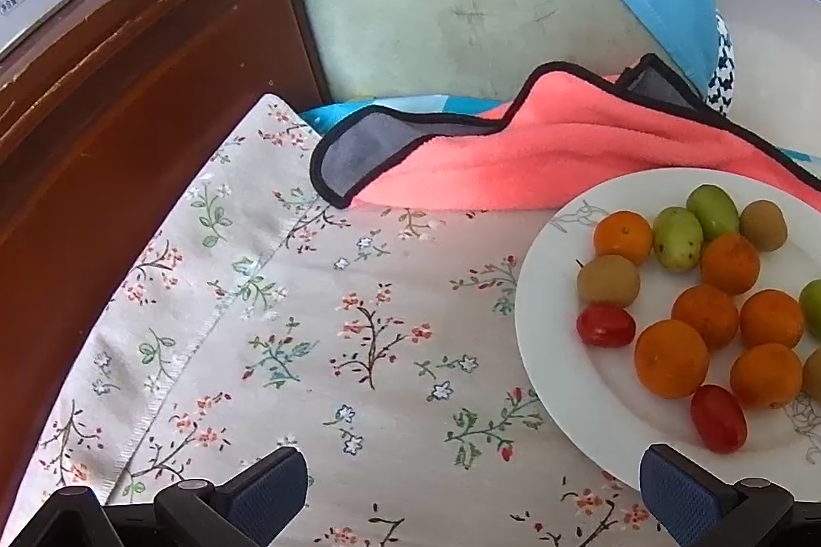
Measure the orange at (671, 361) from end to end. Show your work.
True size ≈ 3.3 cm
Opposite edges: (671, 320), (671, 398)
Size in the image = 398 − 320 = 78 px
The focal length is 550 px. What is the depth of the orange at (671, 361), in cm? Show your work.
Distance = focal length × true size ÷ size in the image = 550 × 3.3 ÷ 78 = 23.3 cm
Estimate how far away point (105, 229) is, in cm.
26.0
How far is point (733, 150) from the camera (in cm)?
30.2
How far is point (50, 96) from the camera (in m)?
0.190
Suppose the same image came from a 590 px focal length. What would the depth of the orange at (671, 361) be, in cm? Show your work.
Distance = focal length × true size ÷ size in the image = 590 × 3.3 ÷ 78 = 25.0 cm
